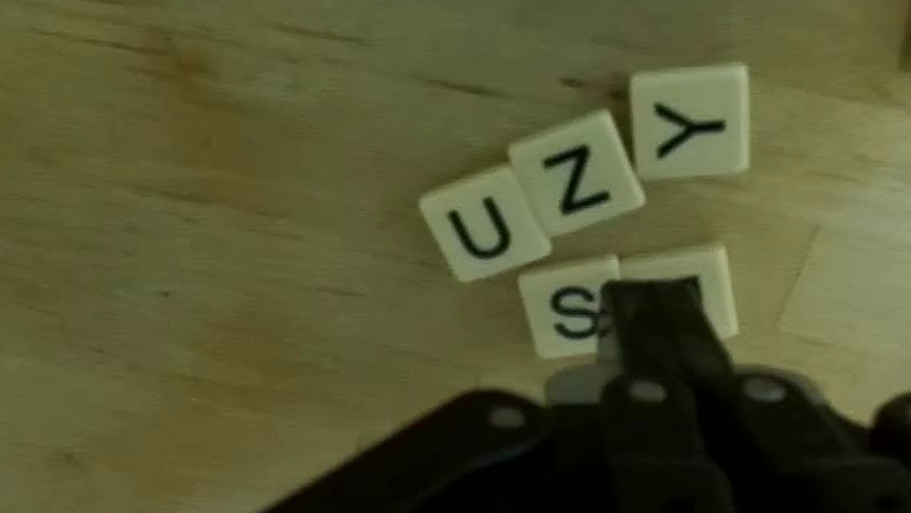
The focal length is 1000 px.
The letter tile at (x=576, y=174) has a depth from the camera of 17.3 cm.
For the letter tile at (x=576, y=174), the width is 1.8 cm.
